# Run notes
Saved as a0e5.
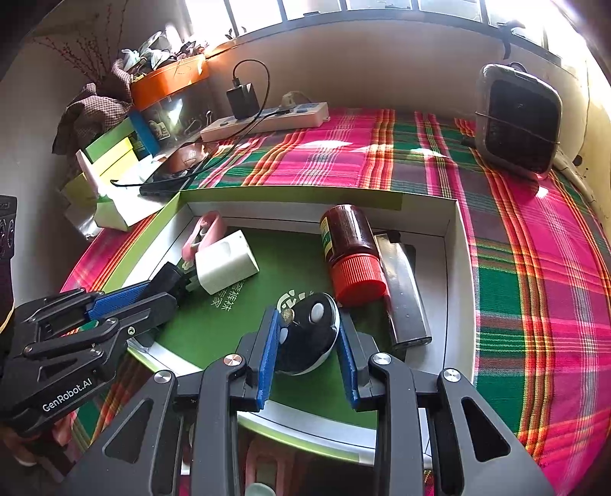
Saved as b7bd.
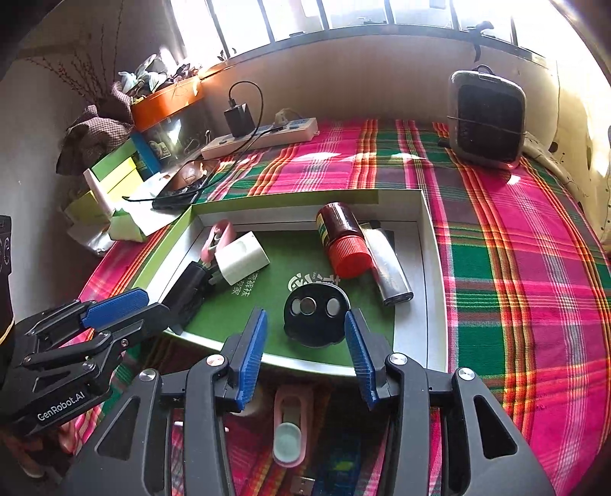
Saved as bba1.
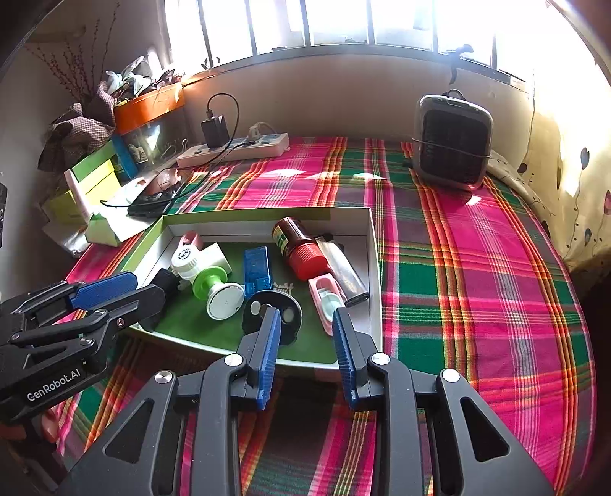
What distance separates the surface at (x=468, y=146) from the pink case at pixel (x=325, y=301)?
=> 11.2 inches.
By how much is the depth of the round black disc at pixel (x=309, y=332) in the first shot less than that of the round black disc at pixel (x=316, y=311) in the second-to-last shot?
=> 1.1 inches.
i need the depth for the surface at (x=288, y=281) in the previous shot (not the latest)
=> 7.3 inches.
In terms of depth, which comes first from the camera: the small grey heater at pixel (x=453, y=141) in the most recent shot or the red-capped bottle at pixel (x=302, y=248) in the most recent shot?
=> The red-capped bottle.
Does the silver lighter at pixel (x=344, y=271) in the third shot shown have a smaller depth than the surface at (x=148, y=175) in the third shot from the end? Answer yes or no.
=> Yes.
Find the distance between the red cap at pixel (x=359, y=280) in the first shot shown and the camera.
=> 4.4 inches.
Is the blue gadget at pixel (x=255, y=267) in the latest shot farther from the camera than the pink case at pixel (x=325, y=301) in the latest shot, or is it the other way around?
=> The blue gadget.
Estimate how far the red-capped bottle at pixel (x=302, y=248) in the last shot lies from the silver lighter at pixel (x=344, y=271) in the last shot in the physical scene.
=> 1.5 inches.
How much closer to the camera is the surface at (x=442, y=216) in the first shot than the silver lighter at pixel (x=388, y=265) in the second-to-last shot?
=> 0.9 inches.
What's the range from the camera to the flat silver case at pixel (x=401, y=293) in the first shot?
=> 4.8 inches.
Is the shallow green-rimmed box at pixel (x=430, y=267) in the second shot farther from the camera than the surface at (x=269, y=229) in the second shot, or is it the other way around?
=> The surface at (x=269, y=229) in the second shot.
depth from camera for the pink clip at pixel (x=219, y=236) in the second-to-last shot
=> 8.9 inches.
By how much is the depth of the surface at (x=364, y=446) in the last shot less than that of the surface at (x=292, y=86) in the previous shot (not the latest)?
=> 13.4 inches.
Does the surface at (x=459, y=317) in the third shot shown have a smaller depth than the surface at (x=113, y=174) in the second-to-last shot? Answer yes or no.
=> Yes.
